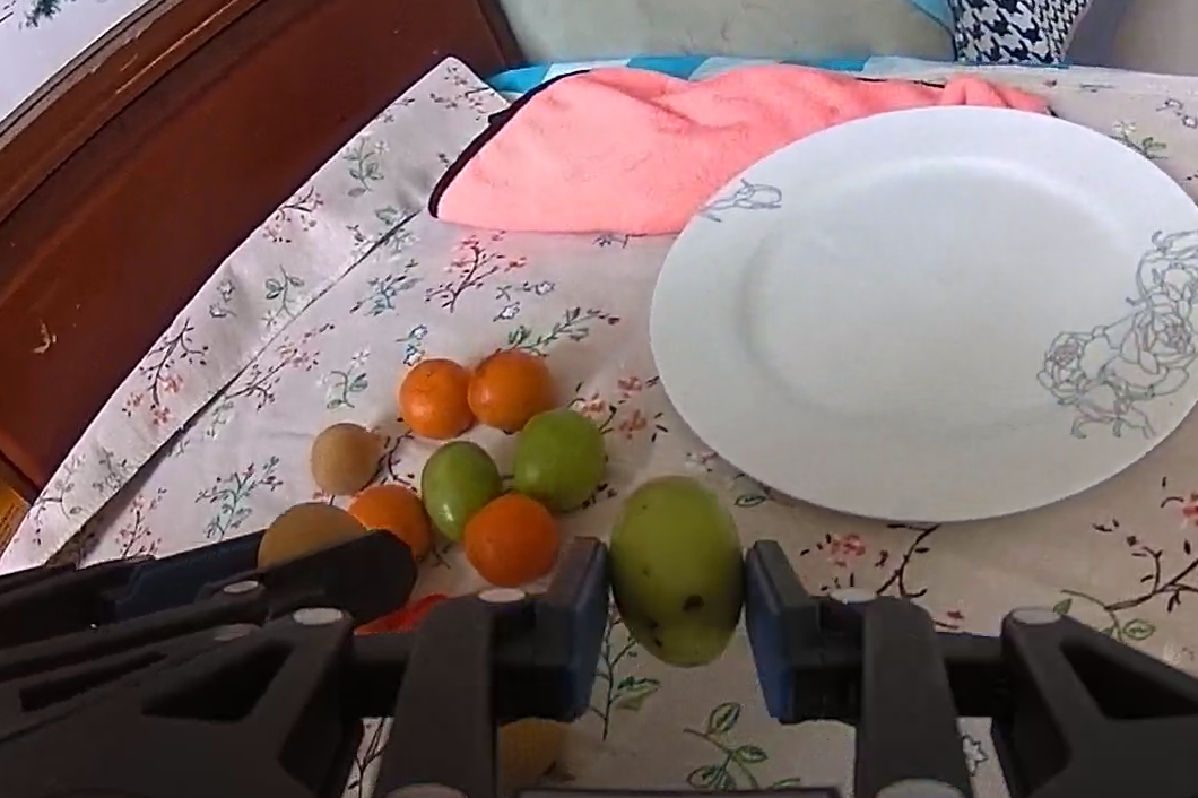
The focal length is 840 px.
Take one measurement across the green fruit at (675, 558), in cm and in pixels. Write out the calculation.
Physical span ≈ 3.3 cm
Edges: (675, 476), (675, 666)
Span in pixels = 666 − 476 = 190 px
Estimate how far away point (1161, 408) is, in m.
0.21
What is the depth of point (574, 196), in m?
0.39
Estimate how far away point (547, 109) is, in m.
0.42
